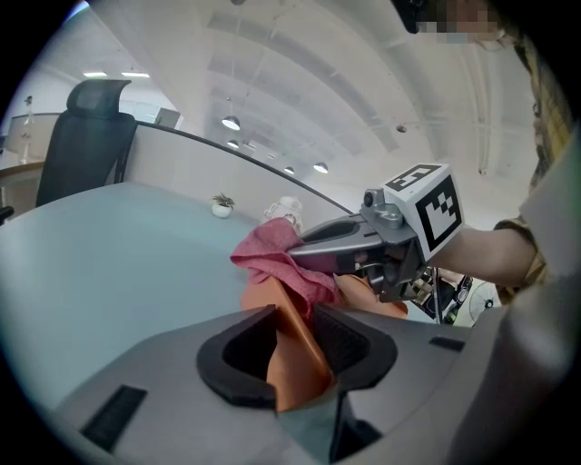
Find the depth of the surface at x=262, y=143.
A: 1911cm
B: 762cm
C: 1207cm
D: 481cm
-> D
From this vantage point, how far off is the surface at x=326, y=175?
A: 527cm
B: 246cm
-> A
What's the distance from my viewpoint to the surface at x=269, y=136?
A: 453cm
B: 213cm
-> A
distance from camera to the surface at x=270, y=311?
A: 6cm
B: 10cm
-> B
